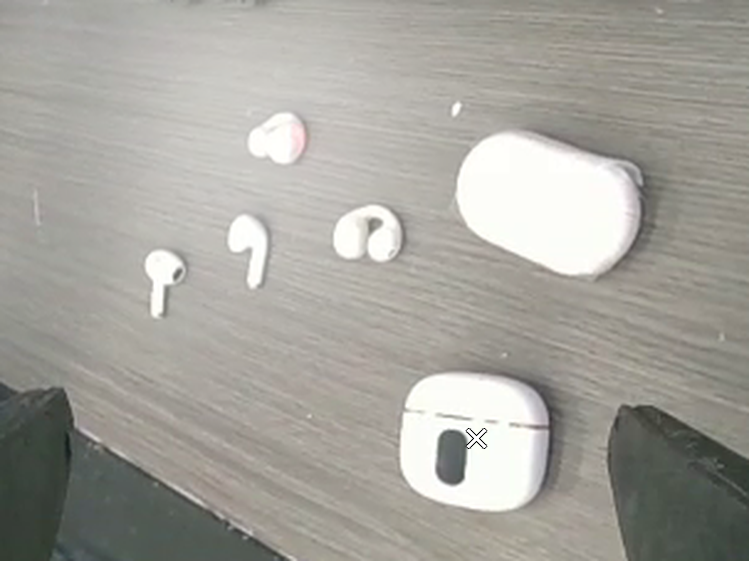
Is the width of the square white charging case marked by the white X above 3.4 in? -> nope
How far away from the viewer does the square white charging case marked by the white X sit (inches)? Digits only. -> 12.4
